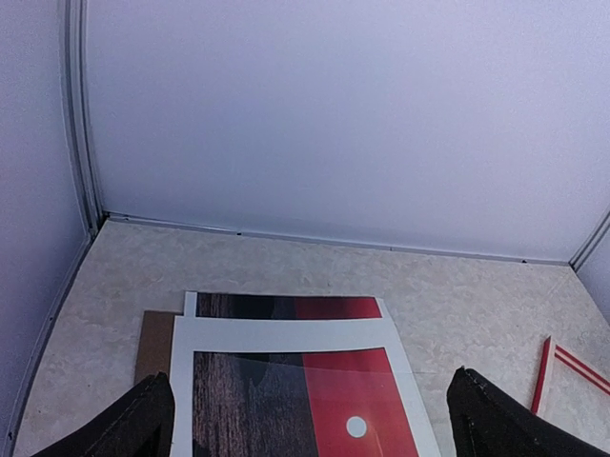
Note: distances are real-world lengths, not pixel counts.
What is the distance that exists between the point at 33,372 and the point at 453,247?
29.95 inches

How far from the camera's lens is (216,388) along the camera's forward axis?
34.6 centimetres

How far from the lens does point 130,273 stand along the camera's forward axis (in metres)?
0.444

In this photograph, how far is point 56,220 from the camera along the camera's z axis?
41.5cm

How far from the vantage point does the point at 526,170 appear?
55.1 centimetres

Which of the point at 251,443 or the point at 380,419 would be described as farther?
the point at 380,419

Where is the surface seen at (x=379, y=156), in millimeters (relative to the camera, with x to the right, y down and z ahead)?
(116, -115, 515)

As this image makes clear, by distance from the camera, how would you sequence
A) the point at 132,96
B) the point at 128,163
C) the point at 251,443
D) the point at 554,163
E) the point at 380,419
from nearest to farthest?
the point at 251,443, the point at 380,419, the point at 132,96, the point at 128,163, the point at 554,163

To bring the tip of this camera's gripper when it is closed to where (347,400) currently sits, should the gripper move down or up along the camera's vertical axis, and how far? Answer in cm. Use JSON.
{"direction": "down", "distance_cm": 15.4}

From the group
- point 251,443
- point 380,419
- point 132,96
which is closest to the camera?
point 251,443

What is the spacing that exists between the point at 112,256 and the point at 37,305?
14.3 cm

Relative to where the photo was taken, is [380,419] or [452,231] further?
[452,231]

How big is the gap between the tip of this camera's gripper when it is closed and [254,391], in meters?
0.298

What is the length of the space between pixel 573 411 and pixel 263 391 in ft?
1.678

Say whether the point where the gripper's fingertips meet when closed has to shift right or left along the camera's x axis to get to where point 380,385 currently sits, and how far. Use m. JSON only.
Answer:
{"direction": "right", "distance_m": 0.093}

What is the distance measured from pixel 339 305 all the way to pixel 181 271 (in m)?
0.237

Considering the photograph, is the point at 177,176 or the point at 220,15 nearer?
the point at 220,15

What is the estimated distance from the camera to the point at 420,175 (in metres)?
0.543

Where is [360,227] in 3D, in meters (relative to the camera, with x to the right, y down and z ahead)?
(0.099, -0.004, 0.603)

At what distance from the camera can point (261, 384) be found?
362mm

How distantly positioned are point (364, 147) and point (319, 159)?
72 mm

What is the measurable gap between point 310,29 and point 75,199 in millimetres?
453

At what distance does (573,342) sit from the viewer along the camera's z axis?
1.659 feet

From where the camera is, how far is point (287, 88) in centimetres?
43.6

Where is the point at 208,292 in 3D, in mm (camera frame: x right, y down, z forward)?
(-135, 88, 448)

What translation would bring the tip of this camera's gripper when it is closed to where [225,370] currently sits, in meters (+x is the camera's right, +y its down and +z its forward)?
(-0.096, 0.116, 0.271)

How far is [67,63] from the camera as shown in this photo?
1.142 feet
